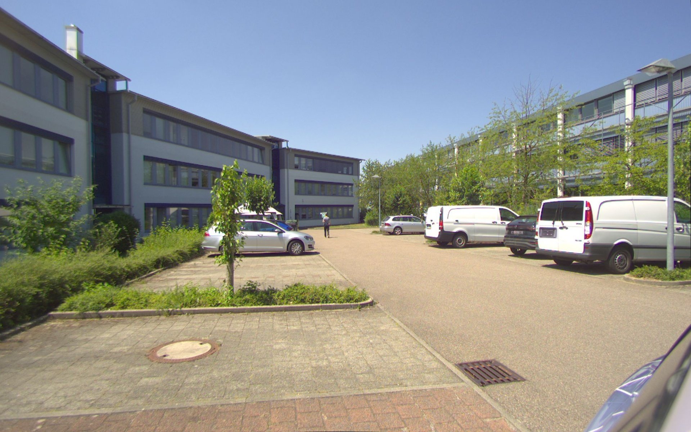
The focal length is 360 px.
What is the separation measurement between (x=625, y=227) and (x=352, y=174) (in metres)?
47.2

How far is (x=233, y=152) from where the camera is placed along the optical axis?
35496 mm

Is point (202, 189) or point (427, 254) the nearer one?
point (427, 254)

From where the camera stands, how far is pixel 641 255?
8837 millimetres

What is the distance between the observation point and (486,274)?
8764 mm

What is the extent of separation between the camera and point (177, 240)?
43.4 ft

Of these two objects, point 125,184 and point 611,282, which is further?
point 125,184

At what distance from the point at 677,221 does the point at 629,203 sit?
140cm

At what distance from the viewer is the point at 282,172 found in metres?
45.4

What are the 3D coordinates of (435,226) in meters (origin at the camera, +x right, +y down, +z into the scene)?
(4.34, 0.63, 16.41)

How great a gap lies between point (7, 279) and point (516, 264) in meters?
11.1

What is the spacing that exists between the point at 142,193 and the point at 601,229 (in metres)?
25.7

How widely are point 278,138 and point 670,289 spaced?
41.3m

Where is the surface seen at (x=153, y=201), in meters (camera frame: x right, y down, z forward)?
(-13.40, -0.71, 25.57)

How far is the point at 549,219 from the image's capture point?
32.2 ft

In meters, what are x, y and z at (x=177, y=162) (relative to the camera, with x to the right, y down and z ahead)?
(-12.75, -3.71, 27.94)

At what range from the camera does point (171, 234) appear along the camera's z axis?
49.0 feet

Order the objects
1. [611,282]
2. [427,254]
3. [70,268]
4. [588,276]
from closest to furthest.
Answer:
1. [70,268]
2. [611,282]
3. [588,276]
4. [427,254]

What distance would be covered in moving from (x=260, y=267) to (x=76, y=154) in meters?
15.1

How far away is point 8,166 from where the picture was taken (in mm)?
14794

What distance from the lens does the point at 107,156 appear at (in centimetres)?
2309

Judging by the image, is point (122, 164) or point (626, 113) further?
point (626, 113)

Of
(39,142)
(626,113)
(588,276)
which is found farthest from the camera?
(626,113)
